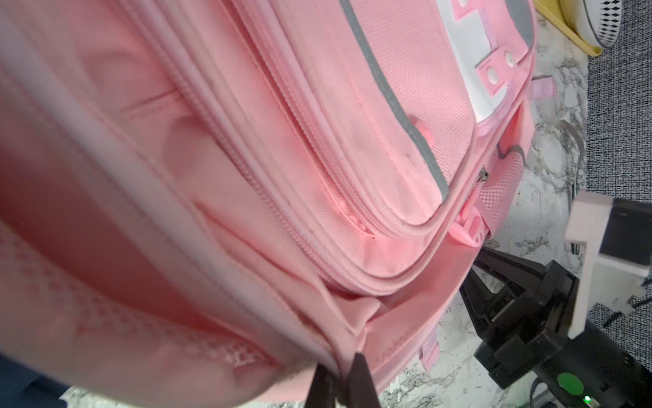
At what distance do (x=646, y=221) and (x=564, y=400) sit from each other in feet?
0.45

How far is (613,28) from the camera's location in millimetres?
512

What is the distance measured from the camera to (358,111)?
114mm

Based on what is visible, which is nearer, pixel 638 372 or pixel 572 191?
pixel 638 372

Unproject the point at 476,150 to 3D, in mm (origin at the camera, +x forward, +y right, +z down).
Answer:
(196, 98, -33)

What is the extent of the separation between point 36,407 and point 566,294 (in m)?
0.33

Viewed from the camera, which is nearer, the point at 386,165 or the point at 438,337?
the point at 386,165

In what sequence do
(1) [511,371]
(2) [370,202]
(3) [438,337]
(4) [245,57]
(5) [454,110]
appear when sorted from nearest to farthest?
(4) [245,57] < (2) [370,202] < (5) [454,110] < (1) [511,371] < (3) [438,337]

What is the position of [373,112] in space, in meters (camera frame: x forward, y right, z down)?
(0.122, 0.019, -0.035)

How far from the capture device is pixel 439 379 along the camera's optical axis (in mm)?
332

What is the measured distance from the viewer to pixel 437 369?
33.0 centimetres

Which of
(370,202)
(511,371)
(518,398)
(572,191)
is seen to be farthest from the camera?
(572,191)

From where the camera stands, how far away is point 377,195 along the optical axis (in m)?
0.12

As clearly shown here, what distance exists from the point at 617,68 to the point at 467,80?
2.048 feet

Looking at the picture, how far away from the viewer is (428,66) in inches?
6.21

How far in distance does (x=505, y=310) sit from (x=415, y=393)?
13.4cm

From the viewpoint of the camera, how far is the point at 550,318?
0.728 feet

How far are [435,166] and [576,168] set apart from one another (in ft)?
1.78

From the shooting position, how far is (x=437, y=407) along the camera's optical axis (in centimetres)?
33.1

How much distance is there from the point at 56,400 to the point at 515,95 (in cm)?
32.7

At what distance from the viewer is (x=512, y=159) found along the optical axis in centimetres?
25.0

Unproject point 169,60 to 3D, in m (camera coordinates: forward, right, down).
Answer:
(0.075, -0.039, -0.034)

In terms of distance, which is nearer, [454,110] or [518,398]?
[454,110]
